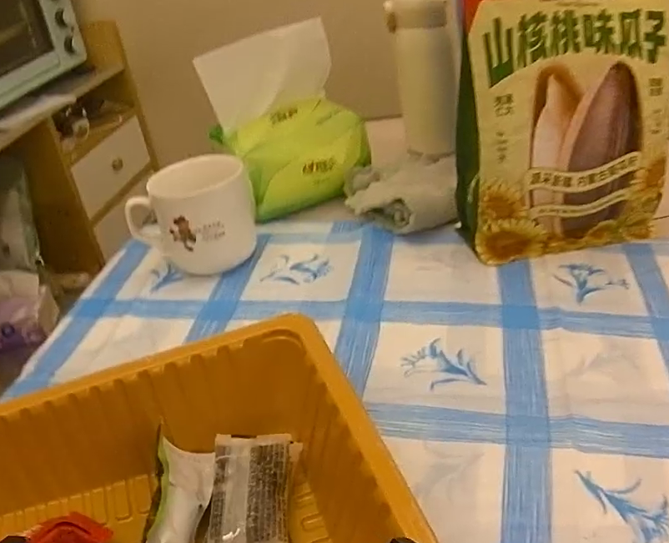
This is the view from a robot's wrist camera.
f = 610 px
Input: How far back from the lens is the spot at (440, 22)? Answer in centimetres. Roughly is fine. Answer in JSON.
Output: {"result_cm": 64}
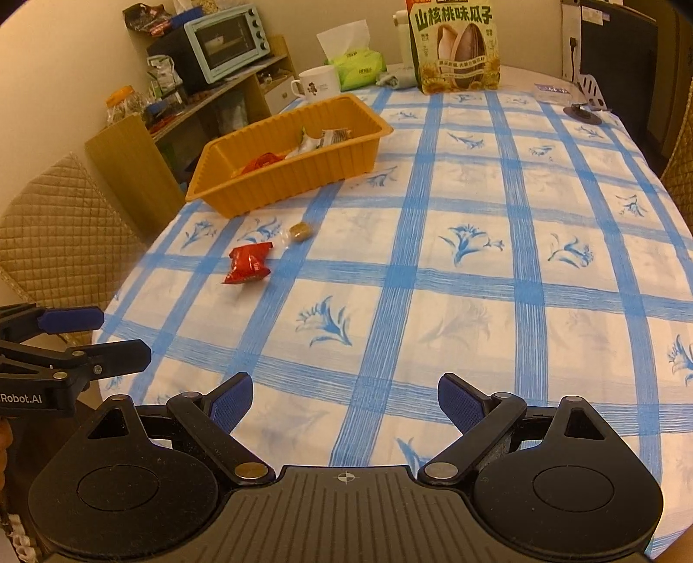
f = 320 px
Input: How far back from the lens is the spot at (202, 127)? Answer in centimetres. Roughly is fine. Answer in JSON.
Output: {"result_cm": 131}
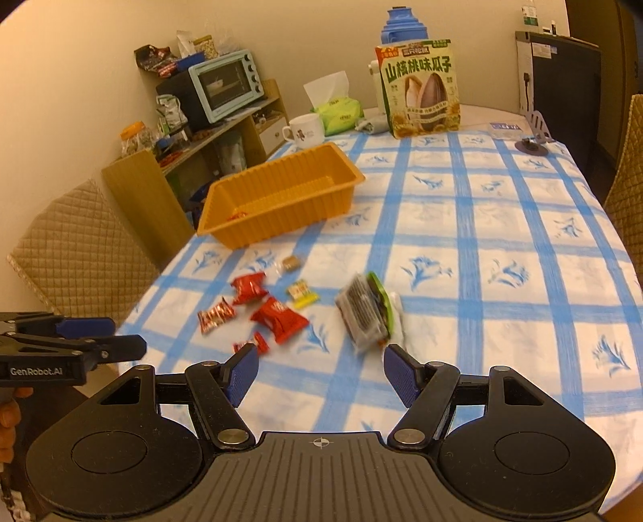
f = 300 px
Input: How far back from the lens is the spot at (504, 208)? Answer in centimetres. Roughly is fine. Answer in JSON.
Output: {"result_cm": 41}
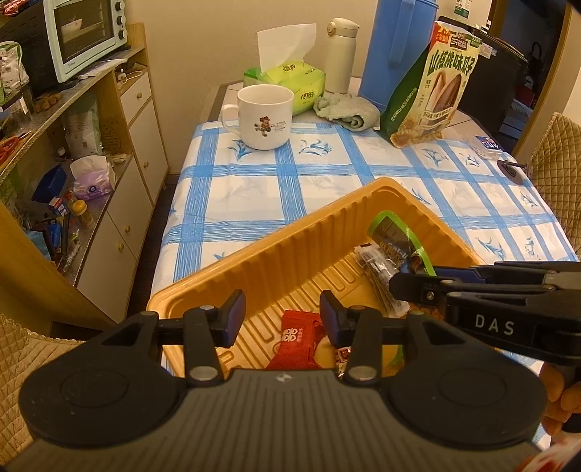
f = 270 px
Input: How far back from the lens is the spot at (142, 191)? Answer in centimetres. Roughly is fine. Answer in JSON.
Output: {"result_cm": 101}
